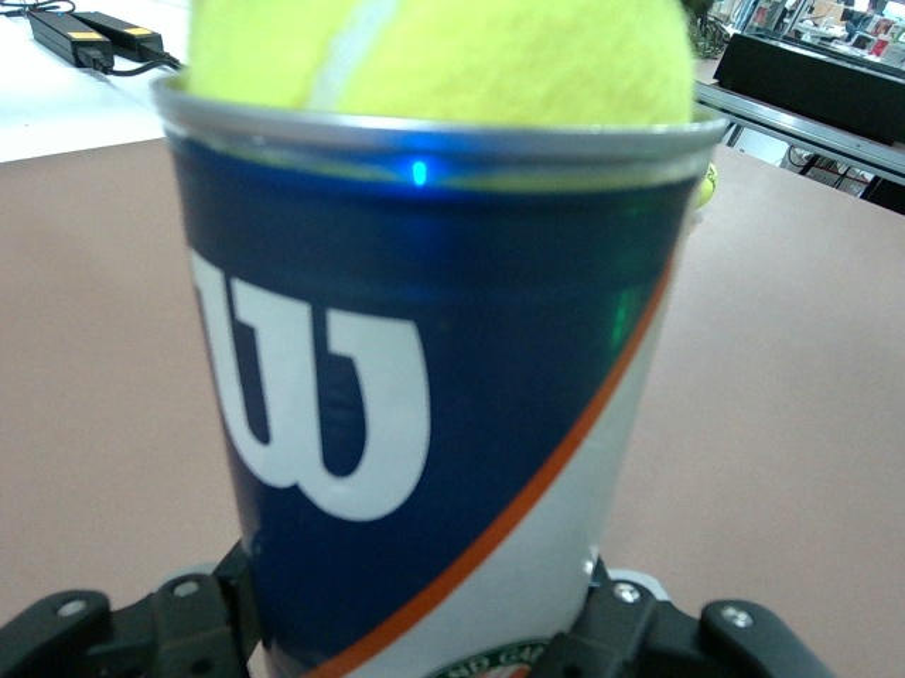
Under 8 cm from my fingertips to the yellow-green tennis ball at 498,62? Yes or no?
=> no
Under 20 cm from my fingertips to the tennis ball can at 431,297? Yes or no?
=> yes
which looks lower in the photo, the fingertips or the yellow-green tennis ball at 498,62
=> the fingertips
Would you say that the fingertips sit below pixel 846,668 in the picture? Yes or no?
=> no
